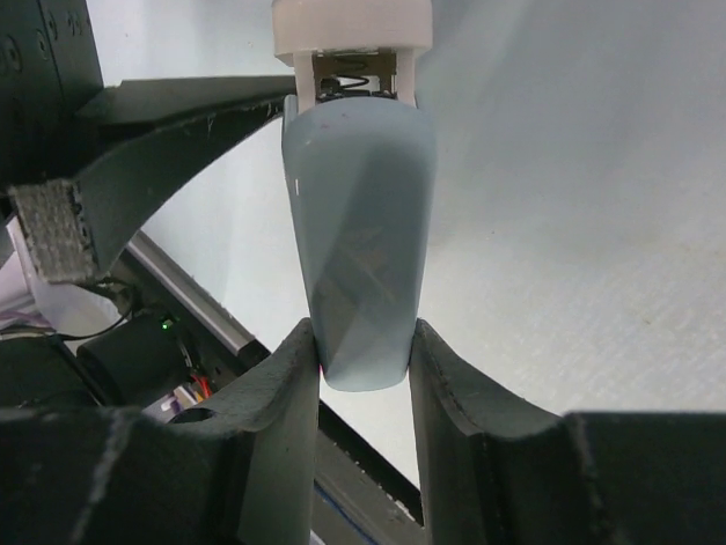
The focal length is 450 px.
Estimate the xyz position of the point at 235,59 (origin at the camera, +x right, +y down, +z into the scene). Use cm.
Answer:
(-6.0, -10.1, 21.4)

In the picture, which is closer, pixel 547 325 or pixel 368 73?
pixel 368 73

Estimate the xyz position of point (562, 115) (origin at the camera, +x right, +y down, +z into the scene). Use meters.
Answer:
(0.061, -0.048, 0.137)

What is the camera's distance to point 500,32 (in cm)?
13.8

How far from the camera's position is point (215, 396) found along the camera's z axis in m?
0.083

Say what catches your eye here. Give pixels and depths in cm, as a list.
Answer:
- small spring [356, 82]: 8.6 cm

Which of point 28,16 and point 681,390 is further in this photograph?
point 681,390

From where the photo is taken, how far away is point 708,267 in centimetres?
12.9

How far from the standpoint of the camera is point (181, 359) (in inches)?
13.05

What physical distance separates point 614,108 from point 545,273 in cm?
5.8

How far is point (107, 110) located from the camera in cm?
11.0

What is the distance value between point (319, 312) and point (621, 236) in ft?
0.324

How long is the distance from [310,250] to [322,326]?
2.7 centimetres

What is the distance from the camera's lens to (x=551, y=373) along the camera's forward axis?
175 mm

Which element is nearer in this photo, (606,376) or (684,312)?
(684,312)

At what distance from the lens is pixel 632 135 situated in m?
0.128

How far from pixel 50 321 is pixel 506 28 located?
2.206 feet

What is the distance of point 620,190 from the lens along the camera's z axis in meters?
0.135
